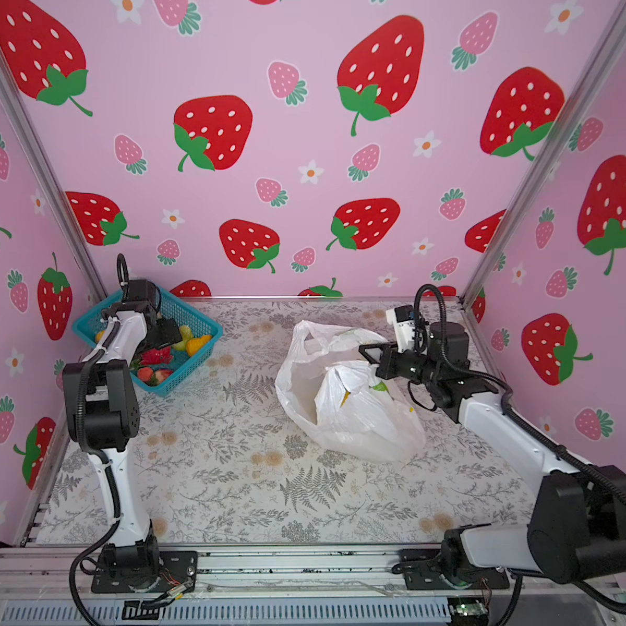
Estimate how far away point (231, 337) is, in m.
1.150
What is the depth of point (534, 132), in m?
0.888
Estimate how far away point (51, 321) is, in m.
0.978
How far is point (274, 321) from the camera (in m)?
1.188
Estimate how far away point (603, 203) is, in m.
0.769
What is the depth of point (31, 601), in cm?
72.4
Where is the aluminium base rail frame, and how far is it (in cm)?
(227, 585), 74.2 cm
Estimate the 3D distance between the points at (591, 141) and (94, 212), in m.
1.180
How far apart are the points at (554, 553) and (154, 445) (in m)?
0.783
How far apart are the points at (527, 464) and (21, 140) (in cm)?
112.7
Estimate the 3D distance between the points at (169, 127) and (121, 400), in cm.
64.6
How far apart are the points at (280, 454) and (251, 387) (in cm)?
19.9
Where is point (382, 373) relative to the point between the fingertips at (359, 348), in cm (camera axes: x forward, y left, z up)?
-9.4, -2.2, -4.7
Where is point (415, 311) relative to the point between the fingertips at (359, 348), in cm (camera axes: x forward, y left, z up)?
-11.4, -7.9, 7.5
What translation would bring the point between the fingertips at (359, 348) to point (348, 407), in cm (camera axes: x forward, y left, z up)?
-12.3, 5.1, -10.7
